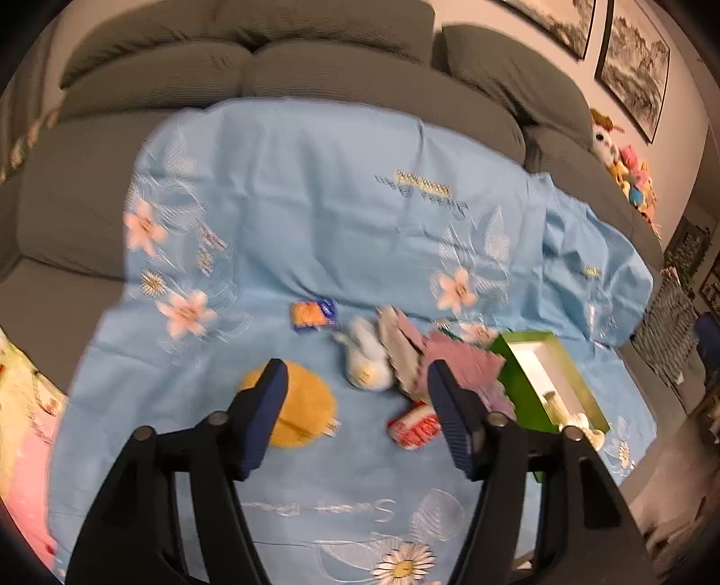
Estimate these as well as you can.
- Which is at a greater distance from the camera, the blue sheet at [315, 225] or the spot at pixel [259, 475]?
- The blue sheet at [315, 225], by depth.
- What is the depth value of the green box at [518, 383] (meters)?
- Looks like 0.384 m.
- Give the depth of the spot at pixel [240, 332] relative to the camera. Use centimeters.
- About 41.3 cm from the camera.
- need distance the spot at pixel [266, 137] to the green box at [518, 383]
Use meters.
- 0.572 m
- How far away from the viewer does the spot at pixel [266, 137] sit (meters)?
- Roughly 0.374 m from the viewpoint.
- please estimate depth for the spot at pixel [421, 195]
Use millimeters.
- It's roughly 442 mm from the lens.
